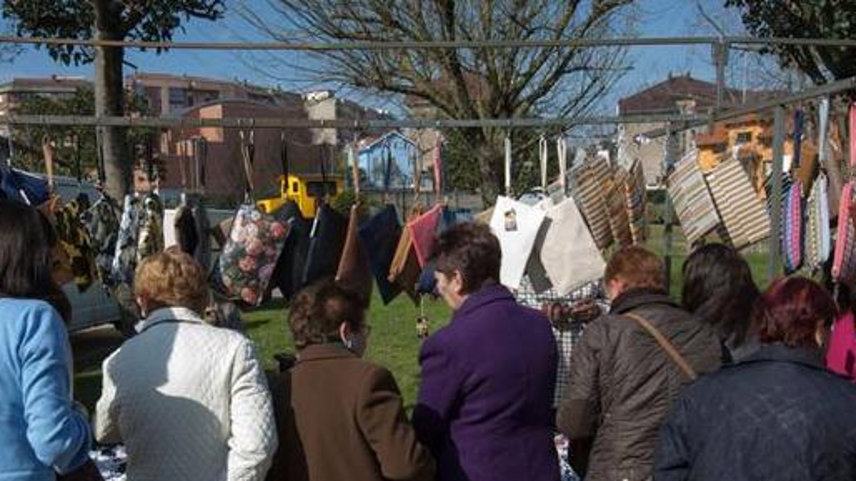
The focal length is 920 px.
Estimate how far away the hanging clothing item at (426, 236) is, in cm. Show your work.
Edge pixels: (440, 205), (418, 263)
Real size ≈ 28.4 cm
Size in pixels = √((440 − 418)² + (263 − 205)²) = 62 px
Depth = focal length × real size / size in pixels = 920 × 28.4 / 62 = 421.4 cm
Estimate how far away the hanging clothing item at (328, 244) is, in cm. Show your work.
Edge pixels: (328, 205), (312, 283)
Real size ≈ 36.1 cm
Size in pixels = √((328 − 312)² + (283 − 205)²) = 80 px
Depth = focal length × real size / size in pixels = 920 × 36.1 / 80 = 415.1 cm
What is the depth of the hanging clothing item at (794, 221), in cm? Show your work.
Edge pixels: (793, 181), (792, 271)
Real size ≈ 37.7 cm
Size in pixels = √((793 − 792)² + (271 − 181)²) = 90 px
Depth = focal length × real size / size in pixels = 920 × 37.7 / 90 = 385.4 cm
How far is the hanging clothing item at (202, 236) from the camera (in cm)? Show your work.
Edge pixels: (200, 198), (204, 269)
Real size ≈ 34.2 cm
Size in pixels = √((204 − 200)² + (269 − 198)²) = 71 px
Depth = focal length × real size / size in pixels = 920 × 34.2 / 71 = 443.2 cm
